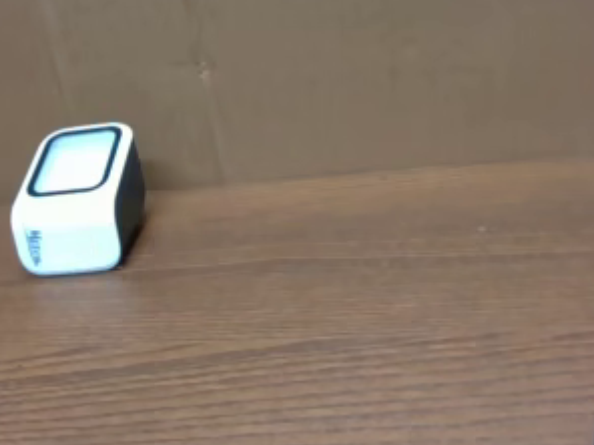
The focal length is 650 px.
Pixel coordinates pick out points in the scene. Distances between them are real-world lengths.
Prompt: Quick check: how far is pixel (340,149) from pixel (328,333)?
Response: 0.257 metres

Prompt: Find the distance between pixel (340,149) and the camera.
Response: 0.633 metres

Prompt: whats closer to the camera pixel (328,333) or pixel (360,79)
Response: pixel (328,333)

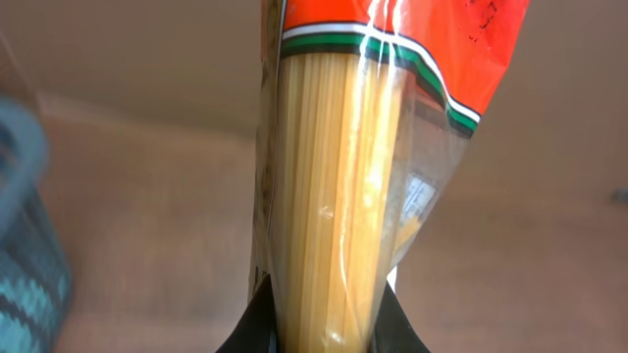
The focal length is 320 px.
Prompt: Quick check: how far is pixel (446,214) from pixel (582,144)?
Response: 0.342 metres

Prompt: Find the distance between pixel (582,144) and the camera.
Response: 0.716 metres

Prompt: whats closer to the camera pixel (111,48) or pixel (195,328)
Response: pixel (195,328)

